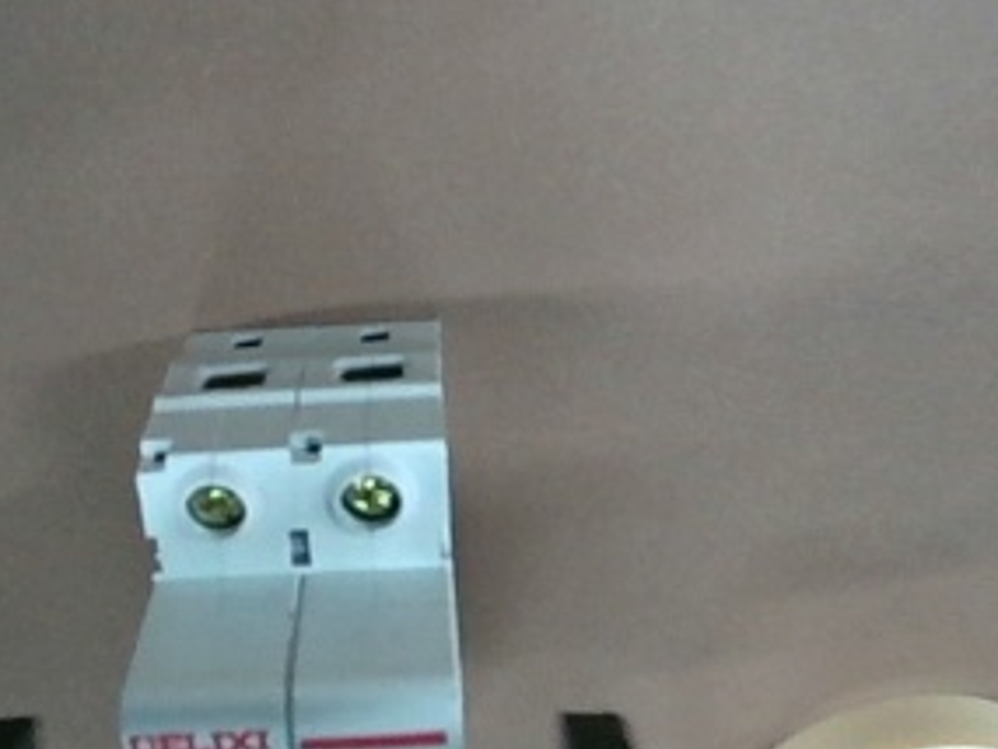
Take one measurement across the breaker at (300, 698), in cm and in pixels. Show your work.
Real span ≈ 3.6 cm
Opposite edges: (119, 709), (465, 689)
Apparent span = √((465 - 119)² + (709 - 689)²) = 347 px
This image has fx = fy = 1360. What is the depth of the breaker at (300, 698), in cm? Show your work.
Distance from the camera = focal length · real span / apparent span = 1360 · 3.6 / 347 = 14.1 cm
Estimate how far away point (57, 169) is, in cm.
18.6
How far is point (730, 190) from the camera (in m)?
0.185
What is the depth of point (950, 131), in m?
0.182
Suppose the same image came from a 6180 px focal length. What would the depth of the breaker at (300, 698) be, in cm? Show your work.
Distance from the camera = focal length · real span / apparent span = 6180 · 3.6 / 347 = 64.1 cm
